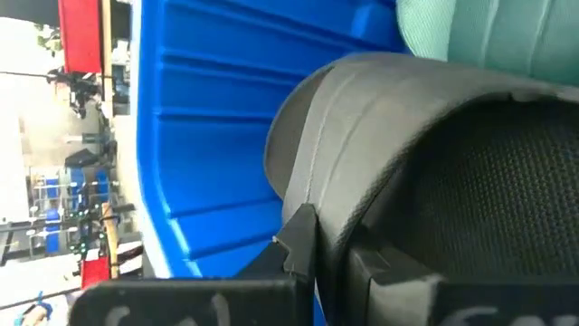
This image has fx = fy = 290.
Ranking the spot at pixel <98, 275> and the spot at pixel <310, 139> by distance from the camera, which comes out farther? spot at pixel <98, 275>
What distance is the spot at pixel <435, 80> from the camera at in cm? Just the number. 8.3
From this vantage point, how far off is the spot at pixel <458, 192> in cm? Just the number. 12.6
Which is closer to where the photo was taken from, the spot at pixel <80, 52> or the spot at pixel <291, 136>? spot at pixel <291, 136>
What's the depth of the spot at pixel <447, 213> in this frame in cm? Just the number. 12.8
Now find how far the spot at pixel <80, 52> is from the spot at pixel <291, 136>. Answer in cm. Just the number. 247.5
